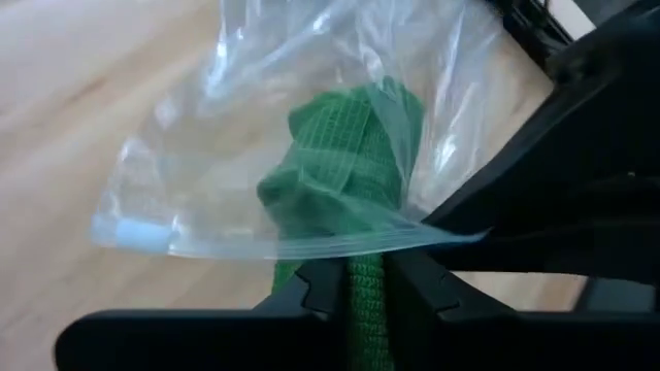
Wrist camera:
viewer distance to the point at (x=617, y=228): 3.3 in
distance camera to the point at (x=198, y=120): 13.8 in
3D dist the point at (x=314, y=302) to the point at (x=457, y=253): 2.6 in
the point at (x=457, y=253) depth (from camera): 4.3 in
